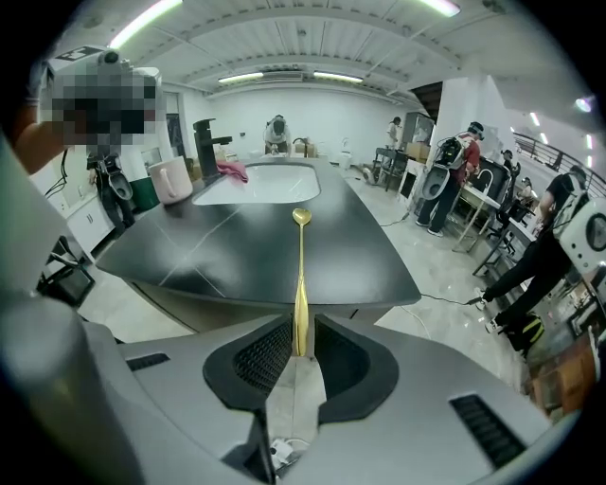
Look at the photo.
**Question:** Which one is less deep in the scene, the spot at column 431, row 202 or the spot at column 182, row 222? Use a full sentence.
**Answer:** Between the spot at column 431, row 202 and the spot at column 182, row 222, the one that comes first in depth is the spot at column 182, row 222.

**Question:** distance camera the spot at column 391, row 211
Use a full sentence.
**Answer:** Along the camera's viewing axis, the spot at column 391, row 211 is 205 cm out.

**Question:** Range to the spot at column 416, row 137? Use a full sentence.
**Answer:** The distance between the lens and the spot at column 416, row 137 is 239 cm.

